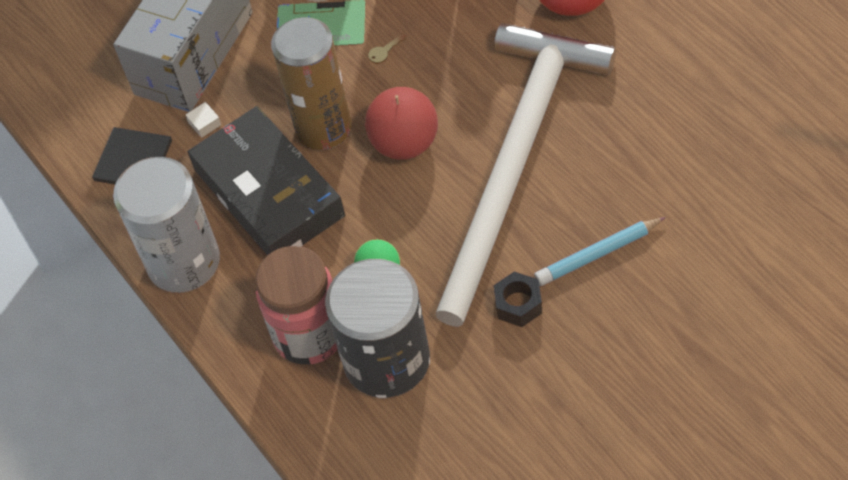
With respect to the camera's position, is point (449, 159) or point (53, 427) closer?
point (449, 159)

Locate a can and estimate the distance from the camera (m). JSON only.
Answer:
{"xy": [312, 83], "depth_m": 1.405}

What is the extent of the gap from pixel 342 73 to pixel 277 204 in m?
0.177

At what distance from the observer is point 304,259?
1.314 m

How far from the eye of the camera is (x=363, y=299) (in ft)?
4.195

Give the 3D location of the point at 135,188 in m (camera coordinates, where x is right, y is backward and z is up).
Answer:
(-0.239, -1.342, 0.043)

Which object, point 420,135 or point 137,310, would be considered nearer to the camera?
point 420,135

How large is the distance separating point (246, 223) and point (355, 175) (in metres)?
0.113

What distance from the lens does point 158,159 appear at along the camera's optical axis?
1.355m

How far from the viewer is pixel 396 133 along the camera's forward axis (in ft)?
4.706

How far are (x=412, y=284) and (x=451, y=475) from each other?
0.528ft

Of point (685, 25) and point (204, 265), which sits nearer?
point (204, 265)

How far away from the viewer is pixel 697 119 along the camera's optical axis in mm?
1473

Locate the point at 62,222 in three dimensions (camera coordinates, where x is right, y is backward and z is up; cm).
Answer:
(-48.1, -216.0, 2.3)

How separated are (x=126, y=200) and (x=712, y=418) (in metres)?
0.511

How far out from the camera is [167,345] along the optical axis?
2133mm

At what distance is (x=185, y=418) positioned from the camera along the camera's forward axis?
6.803ft

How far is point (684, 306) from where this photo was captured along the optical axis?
4.504ft

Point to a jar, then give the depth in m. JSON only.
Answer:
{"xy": [296, 304], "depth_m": 1.293}
